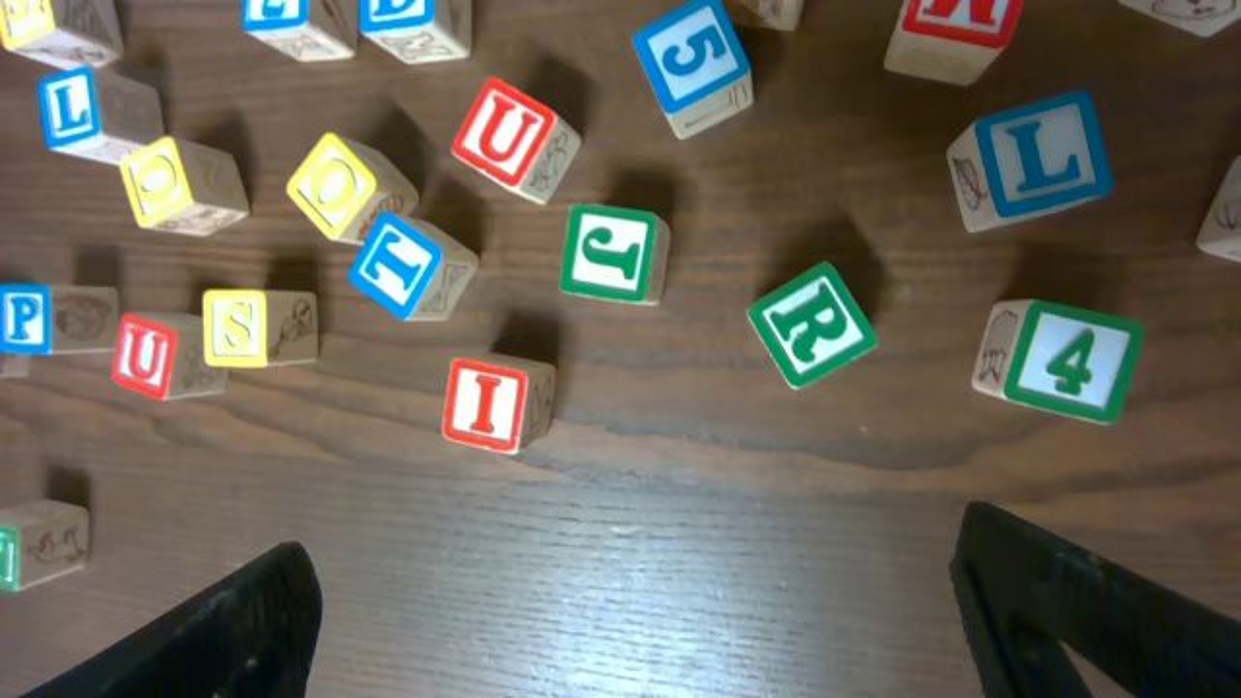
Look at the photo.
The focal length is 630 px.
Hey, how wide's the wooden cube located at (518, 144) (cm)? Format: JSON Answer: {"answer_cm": 4}
